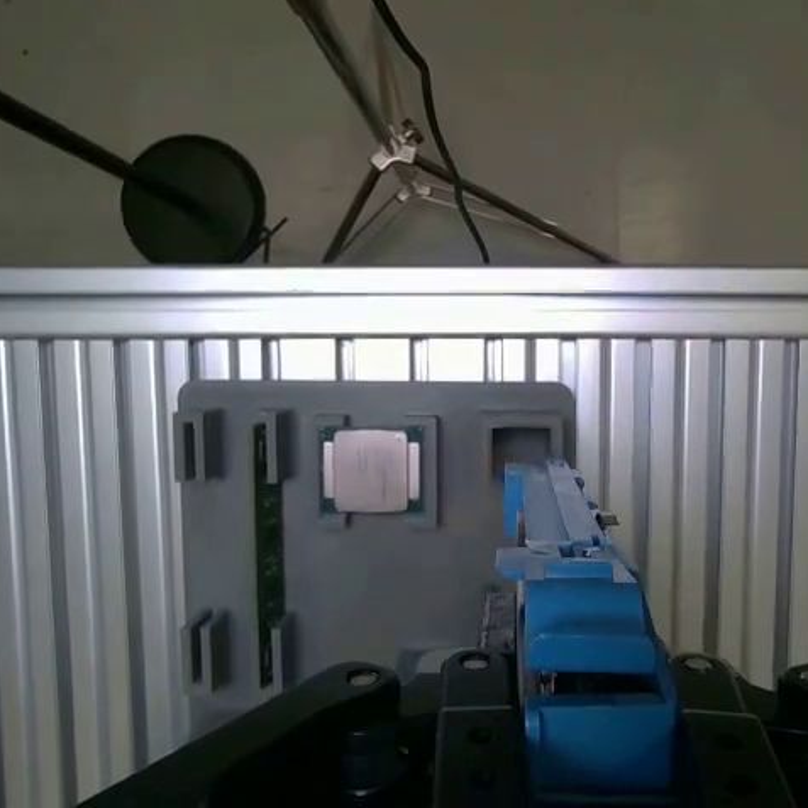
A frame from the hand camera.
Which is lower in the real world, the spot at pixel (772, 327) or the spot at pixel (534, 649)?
The spot at pixel (772, 327).
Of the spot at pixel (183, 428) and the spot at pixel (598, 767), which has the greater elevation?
The spot at pixel (598, 767).
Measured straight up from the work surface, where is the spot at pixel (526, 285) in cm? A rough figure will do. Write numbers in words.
Zero centimetres.
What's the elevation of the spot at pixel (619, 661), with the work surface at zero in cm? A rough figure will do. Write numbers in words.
Twenty-five centimetres.
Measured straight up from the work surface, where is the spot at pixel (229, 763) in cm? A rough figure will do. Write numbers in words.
Twenty-seven centimetres.
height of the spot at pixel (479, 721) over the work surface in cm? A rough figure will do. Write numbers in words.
Twenty-six centimetres.
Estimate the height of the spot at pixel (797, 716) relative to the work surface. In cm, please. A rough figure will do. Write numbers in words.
Twenty-five centimetres.
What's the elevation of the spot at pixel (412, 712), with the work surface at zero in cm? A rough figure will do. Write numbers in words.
Twenty-five centimetres.
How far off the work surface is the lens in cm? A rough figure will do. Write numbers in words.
Thirty-six centimetres.
